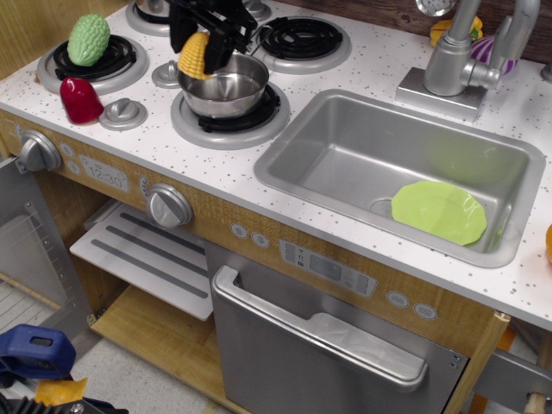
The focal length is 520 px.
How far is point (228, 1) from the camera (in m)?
0.466
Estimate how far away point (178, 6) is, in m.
0.474
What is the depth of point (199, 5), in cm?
45.7
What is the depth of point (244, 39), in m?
0.466
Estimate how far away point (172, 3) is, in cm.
47.4
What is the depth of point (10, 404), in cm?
28.5
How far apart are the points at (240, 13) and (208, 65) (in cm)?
6.0
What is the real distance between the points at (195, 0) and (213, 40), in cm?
3.6
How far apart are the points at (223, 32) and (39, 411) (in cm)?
33.2
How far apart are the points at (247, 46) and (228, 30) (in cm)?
2.1
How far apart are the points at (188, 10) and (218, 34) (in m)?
0.043
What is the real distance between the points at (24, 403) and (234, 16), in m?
0.338
